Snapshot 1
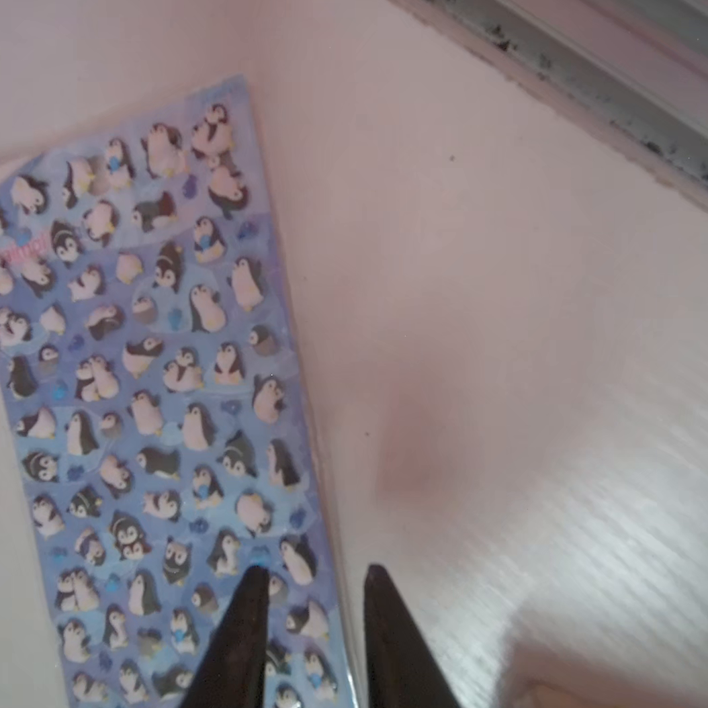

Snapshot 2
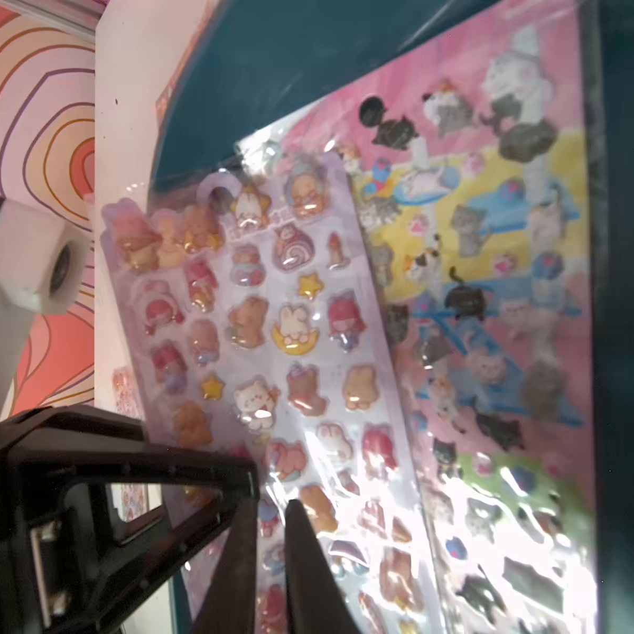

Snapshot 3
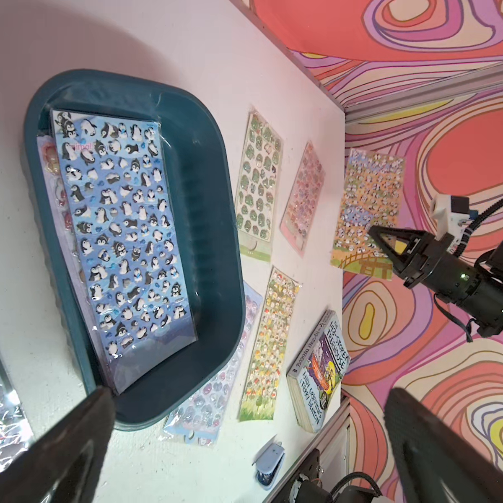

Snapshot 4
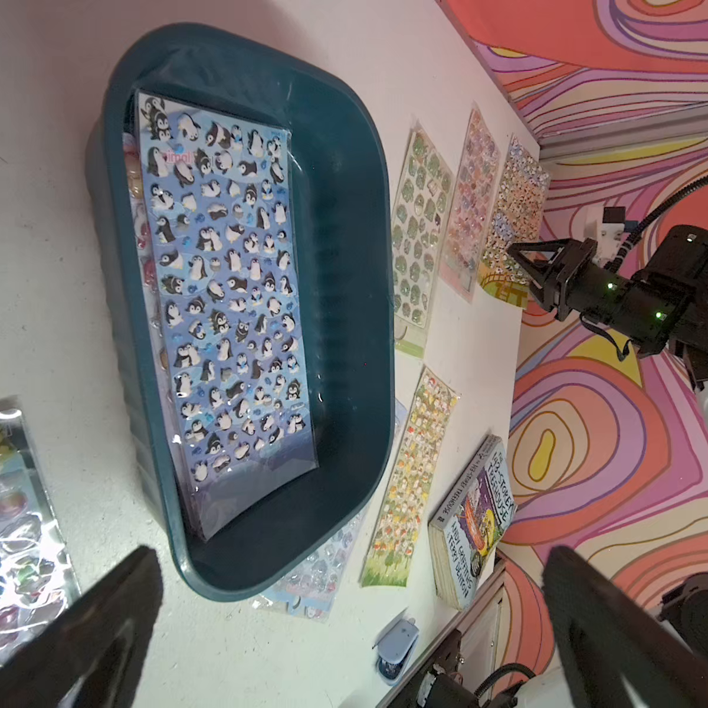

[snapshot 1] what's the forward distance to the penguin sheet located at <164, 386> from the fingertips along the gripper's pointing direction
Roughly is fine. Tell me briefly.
Estimated 4 centimeters.

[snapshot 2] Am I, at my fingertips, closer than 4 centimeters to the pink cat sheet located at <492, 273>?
no

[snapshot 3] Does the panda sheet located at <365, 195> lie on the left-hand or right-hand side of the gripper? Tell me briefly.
Pretty sure it's right.

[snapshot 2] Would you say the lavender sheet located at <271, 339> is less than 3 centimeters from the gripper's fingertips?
no

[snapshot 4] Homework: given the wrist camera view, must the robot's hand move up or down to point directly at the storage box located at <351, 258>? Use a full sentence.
Head up to aim at the storage box located at <351, 258>.

